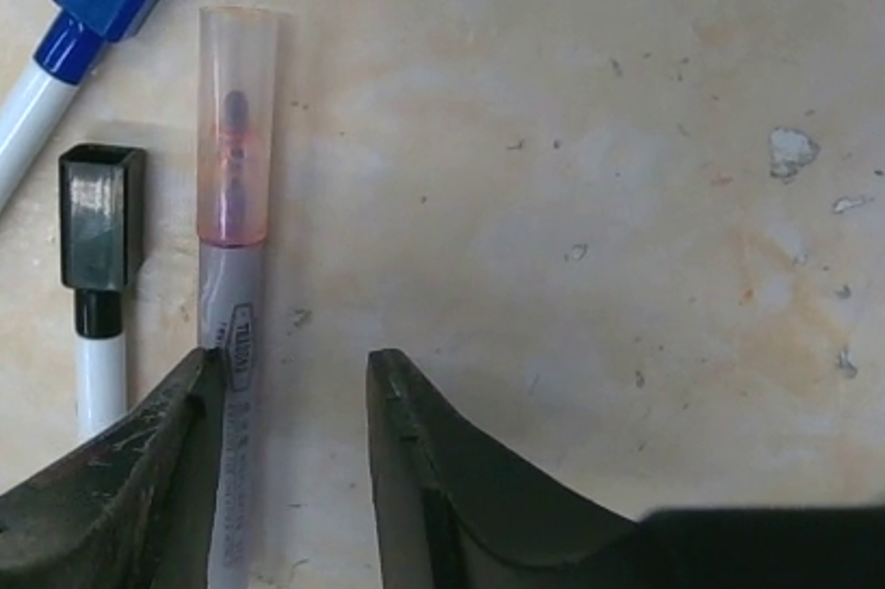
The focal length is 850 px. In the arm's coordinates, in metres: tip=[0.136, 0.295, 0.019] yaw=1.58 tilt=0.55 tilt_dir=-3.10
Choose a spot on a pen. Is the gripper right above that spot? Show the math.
Pen: at (230, 169)
Where the gripper would land: (301, 331)
Error right in the image ≈ -0.012 m
Error up in the image ≈ 0.032 m
Image right, in the arm's axes = (cos(yaw), sin(yaw)) = (cos(1.58), sin(1.58)) = (-0.009, 1.000)
Image up, in the arm's axes = (-sin(yaw), cos(yaw)) = (-1.000, -0.009)
Move = error right × image right + error up × image up = -0.012 × (-0.009, 1.000) + 0.032 × (-1.000, -0.009) = (-0.032, -0.012) m
Target = tip + move = (0.136, 0.295) + (-0.032, -0.012) = (0.104, 0.283) m
Distance to move = √((-0.032)² + (-0.012)²) = 0.034 m
Lined up (within 0.02 m)? 0.034 ≥ 0.02, so no
